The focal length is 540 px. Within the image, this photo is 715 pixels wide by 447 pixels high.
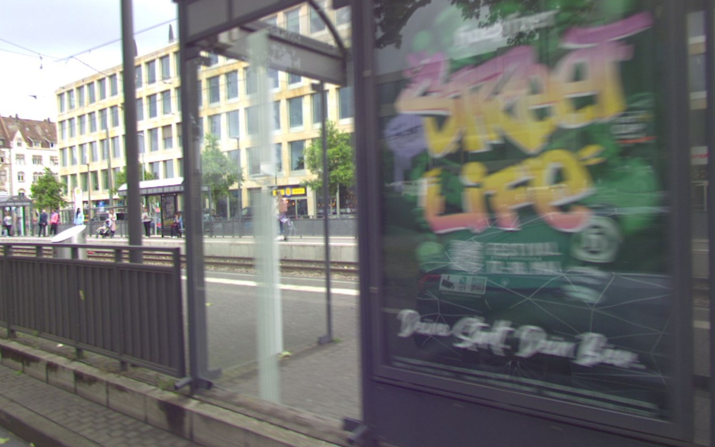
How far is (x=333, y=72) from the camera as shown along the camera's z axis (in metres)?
2.56

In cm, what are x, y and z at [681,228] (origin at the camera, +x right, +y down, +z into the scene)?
(106, 2, 189)

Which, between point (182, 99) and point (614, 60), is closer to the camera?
point (614, 60)

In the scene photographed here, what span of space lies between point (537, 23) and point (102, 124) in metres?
72.8

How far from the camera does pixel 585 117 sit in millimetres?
2057

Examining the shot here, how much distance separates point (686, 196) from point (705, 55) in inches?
17.3

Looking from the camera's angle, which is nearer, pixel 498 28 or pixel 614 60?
pixel 614 60

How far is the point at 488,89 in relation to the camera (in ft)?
7.53

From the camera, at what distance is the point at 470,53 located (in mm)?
2277

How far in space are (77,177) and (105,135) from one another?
8898 mm

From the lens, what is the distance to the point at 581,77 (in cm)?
209

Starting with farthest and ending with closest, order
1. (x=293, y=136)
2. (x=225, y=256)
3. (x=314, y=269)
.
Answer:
1. (x=293, y=136)
2. (x=225, y=256)
3. (x=314, y=269)

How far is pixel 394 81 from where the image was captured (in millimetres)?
2495

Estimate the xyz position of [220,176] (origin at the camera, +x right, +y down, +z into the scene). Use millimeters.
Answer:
(-11185, -3722, 42719)

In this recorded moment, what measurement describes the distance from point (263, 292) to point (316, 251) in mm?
9300

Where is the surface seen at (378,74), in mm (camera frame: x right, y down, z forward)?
(91, -671, 2509)

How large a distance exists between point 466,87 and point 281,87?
111 cm

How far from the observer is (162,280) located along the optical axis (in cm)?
894

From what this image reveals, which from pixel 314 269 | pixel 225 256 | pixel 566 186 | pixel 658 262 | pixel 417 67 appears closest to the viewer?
pixel 658 262

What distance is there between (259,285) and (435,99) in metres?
6.01

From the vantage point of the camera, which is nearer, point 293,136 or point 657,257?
point 657,257

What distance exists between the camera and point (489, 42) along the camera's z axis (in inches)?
88.5

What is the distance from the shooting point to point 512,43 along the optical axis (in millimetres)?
2180
